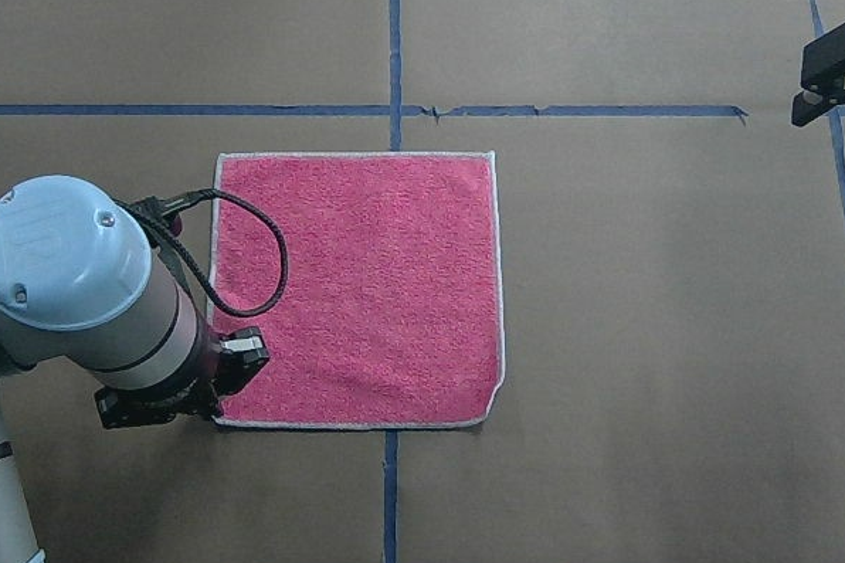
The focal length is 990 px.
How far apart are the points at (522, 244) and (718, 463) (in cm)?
23.7
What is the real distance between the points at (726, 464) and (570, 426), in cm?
12.6
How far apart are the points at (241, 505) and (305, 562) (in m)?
0.067
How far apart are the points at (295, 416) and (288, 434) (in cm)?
1.5
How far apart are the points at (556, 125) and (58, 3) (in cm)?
48.0
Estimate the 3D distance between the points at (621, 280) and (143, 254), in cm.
45.1
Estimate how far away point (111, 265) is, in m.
0.485
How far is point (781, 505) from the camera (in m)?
0.781
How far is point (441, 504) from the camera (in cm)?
77.8
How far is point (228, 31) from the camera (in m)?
0.928
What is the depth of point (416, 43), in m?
0.923
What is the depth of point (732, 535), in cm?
76.9
